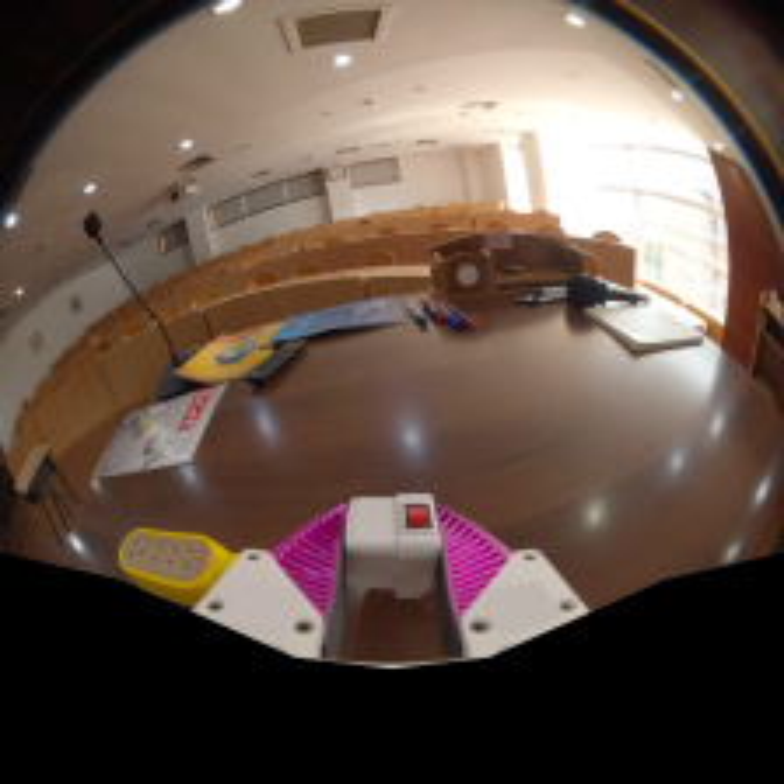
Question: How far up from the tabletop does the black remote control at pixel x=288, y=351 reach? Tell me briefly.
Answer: Its top is 0.018 metres up.

